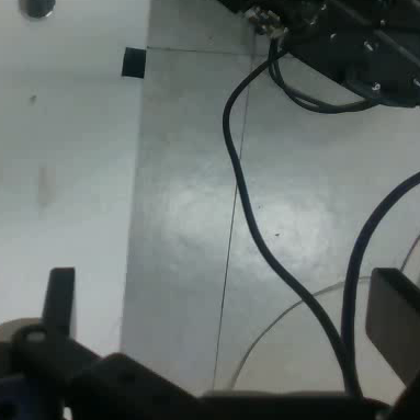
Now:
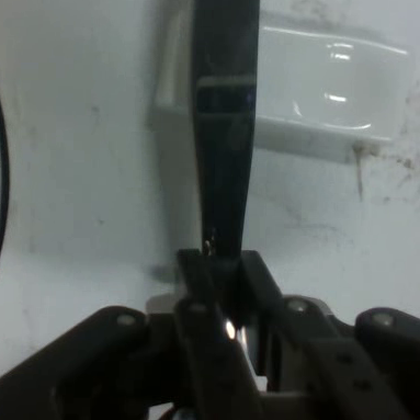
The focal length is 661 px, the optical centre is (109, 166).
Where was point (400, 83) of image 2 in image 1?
out of view
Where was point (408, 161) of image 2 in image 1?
out of view
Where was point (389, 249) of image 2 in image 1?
out of view
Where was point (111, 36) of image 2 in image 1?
out of view
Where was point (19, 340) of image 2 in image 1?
out of view
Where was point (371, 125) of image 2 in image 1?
out of view
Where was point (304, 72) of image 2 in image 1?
out of view
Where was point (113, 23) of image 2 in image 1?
out of view
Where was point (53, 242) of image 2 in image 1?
out of view
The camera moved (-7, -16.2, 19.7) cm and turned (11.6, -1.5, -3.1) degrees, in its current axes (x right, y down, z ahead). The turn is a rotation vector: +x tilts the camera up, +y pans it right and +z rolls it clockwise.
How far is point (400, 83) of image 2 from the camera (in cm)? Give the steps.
Same point in image 1: out of view, so can't triangulate
Depth: about 21.2 cm
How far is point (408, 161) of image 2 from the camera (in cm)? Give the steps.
Same point in image 1: out of view, so can't triangulate
Depth: about 22.8 cm
